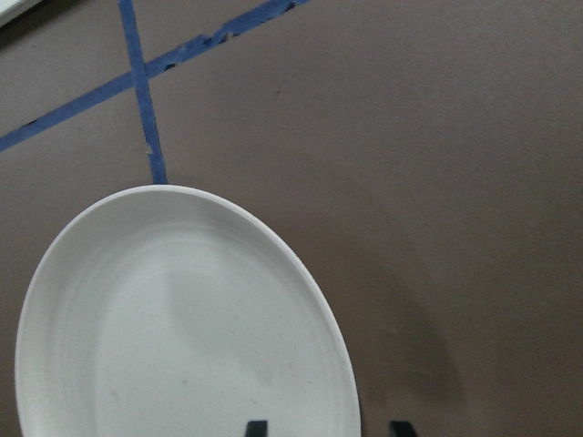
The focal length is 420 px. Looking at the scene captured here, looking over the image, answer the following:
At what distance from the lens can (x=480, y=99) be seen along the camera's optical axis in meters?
0.17

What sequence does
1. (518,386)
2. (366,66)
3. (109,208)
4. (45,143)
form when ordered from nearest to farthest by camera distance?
(518,386) < (366,66) < (109,208) < (45,143)

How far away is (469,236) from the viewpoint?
0.17m

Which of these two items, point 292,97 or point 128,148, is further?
point 128,148

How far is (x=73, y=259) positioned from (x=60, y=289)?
21mm

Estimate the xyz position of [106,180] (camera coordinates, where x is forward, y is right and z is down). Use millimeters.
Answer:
(253, -112, -22)

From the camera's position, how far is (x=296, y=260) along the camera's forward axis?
17.3cm

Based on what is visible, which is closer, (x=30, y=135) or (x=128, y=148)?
(x=128, y=148)

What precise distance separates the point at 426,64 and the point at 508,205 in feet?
0.23

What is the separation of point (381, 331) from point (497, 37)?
13.3 centimetres

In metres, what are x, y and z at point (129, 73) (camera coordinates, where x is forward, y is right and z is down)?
(0.247, -0.095, -0.084)

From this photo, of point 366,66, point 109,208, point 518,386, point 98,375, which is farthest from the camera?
point 98,375

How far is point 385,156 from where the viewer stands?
0.19 m

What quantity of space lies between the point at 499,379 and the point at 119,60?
0.26 m

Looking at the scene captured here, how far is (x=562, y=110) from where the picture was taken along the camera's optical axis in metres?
0.16

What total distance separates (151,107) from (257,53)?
0.232 feet

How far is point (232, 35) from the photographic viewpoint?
8.68 inches

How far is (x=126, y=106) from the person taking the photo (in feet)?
0.81

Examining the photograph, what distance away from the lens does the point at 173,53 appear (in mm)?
235

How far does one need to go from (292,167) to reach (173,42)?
0.339 feet

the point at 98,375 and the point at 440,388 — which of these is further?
the point at 98,375

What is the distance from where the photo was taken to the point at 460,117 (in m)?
0.18

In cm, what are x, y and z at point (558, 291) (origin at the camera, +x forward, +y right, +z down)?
(16.2, 10.3, 2.9)
